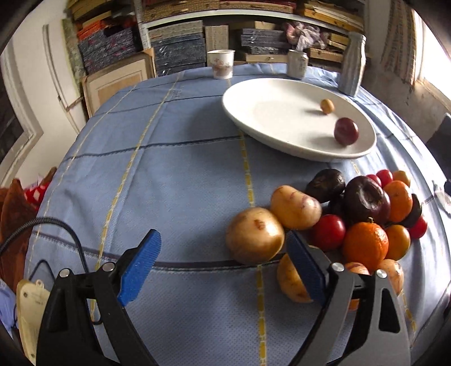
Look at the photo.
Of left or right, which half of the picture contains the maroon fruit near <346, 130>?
right

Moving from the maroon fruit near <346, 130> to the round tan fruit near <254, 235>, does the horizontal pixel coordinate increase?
no

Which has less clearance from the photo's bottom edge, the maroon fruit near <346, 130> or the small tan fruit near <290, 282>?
the small tan fruit

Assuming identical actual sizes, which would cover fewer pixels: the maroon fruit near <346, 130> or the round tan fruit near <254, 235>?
the maroon fruit

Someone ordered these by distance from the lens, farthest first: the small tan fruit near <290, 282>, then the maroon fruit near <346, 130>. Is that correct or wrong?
wrong

